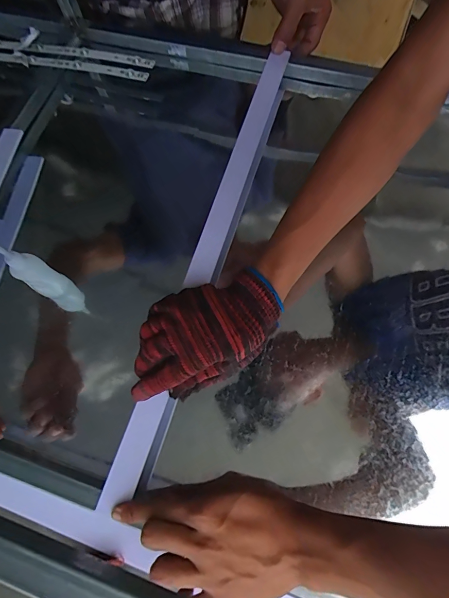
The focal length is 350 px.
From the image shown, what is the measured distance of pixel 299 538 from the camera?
0.26 metres

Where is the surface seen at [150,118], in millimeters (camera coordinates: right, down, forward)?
(-121, -297, 570)

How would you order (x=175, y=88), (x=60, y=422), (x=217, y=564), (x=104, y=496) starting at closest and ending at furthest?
1. (x=217, y=564)
2. (x=104, y=496)
3. (x=60, y=422)
4. (x=175, y=88)

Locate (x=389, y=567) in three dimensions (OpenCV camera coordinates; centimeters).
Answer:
(10.2, 16.6, 21.5)

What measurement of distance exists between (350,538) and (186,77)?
2.086 feet

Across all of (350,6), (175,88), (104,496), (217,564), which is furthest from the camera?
(350,6)

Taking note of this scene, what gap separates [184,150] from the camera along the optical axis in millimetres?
677

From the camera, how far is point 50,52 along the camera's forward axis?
51.3cm

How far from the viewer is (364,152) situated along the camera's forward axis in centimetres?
31.7

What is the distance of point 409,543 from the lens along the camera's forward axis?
0.22 metres

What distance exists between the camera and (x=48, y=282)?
0.38 meters

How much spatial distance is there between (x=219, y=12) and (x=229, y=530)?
2.390 ft

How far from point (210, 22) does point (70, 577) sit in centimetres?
73.8

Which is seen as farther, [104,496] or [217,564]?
[104,496]

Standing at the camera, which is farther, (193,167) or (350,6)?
(350,6)

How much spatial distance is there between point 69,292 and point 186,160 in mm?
414

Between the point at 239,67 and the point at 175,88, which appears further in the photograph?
the point at 175,88

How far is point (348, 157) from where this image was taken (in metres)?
0.32

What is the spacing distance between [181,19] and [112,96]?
17.3 centimetres

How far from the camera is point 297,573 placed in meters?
0.26

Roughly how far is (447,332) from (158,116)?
0.57 metres

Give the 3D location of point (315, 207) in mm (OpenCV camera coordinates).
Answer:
(88, -88, 333)

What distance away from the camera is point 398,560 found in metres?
0.22
